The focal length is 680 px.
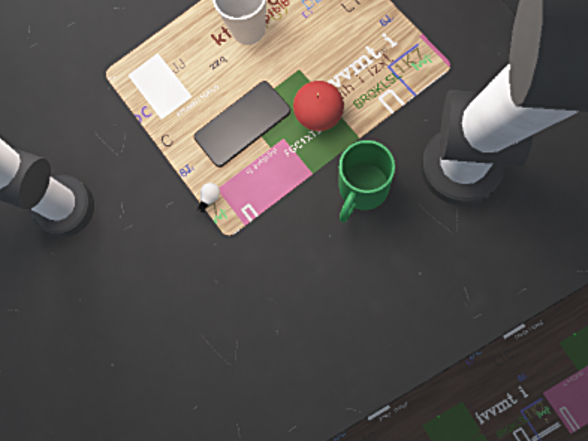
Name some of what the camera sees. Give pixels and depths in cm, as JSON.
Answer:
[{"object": "phone", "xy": [241, 123], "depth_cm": 101.9}, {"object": "cup", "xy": [240, 3], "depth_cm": 103.2}]

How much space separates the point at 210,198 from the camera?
981mm

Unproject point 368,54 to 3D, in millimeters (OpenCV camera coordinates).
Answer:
(115, -257, 1038)

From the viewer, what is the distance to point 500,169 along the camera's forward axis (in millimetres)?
953

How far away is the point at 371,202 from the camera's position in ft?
3.108

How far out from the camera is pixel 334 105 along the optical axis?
0.960 meters

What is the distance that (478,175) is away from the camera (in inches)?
36.05

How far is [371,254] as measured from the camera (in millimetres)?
975

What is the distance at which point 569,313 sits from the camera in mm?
1633

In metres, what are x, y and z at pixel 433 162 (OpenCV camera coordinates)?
(0.194, -0.083, 0.961)

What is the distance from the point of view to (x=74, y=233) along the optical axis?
1.001 meters
